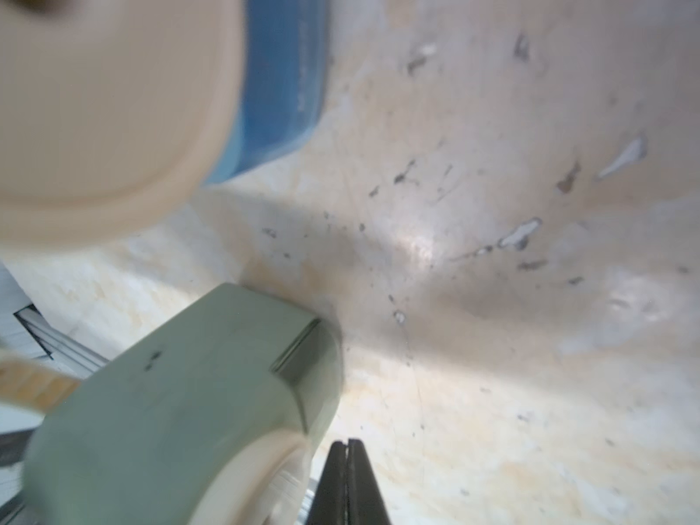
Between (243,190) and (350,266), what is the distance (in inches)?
1.81

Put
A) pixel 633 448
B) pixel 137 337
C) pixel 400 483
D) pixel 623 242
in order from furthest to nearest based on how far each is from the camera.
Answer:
pixel 137 337, pixel 400 483, pixel 633 448, pixel 623 242

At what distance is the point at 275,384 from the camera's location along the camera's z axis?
90 mm

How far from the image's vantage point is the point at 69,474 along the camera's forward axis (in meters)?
0.069

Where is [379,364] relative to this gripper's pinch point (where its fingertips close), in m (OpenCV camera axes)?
(0.012, -0.016, 0.021)

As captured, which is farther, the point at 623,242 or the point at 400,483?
the point at 400,483

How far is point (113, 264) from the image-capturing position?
0.191 metres

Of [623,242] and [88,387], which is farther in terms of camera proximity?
[88,387]

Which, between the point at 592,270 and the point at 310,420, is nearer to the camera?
the point at 592,270

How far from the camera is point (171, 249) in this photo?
14.9 cm

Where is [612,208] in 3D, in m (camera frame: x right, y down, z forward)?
(0.053, -0.010, 0.060)

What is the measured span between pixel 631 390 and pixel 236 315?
0.402ft

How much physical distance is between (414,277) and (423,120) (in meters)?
0.040

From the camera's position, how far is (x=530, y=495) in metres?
0.111

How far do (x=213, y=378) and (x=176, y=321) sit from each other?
0.031 metres

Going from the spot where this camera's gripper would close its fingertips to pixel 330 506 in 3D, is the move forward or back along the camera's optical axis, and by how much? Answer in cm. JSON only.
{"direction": "back", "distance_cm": 3.2}

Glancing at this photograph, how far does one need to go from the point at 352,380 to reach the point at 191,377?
65 mm

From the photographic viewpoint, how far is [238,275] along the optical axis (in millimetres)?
132

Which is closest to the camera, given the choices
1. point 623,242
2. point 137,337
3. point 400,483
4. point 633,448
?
point 623,242

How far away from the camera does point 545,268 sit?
0.071 meters

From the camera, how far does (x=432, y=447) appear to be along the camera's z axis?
125 mm

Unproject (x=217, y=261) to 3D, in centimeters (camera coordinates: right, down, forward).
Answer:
(-6.1, 0.0, 13.4)

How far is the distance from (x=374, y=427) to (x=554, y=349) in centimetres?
9.0

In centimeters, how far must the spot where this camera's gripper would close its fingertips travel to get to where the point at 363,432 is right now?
5.9

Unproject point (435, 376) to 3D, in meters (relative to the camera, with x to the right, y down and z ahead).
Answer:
(0.031, 0.038, 0.104)

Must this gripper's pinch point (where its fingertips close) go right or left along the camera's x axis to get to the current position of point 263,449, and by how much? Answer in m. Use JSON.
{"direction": "left", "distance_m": 0.023}

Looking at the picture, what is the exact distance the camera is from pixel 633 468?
8.5 centimetres
